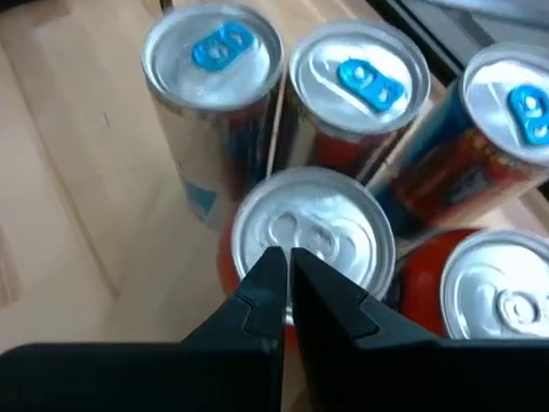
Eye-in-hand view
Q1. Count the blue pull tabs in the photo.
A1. Three

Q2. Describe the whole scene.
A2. Five drink cans stand close together on a light wooden surface, seen from above. The three at the back have blue pull tabs, while the two nearer ones have silver tabs and red sides. Black gripper fingers reach in from the bottom edge.

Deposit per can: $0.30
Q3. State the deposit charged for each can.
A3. $0.30

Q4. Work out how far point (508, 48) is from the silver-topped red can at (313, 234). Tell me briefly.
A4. Close to 108 mm.

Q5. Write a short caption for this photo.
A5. A black gripper reaches toward a cluster of drink cans on a wooden surface.

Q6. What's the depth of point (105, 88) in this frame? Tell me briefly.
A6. Somewhere near 335 mm.

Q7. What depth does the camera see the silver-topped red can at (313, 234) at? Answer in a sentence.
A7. It's about 122 mm away.

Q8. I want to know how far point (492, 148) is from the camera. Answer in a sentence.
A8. The depth is 134 mm.

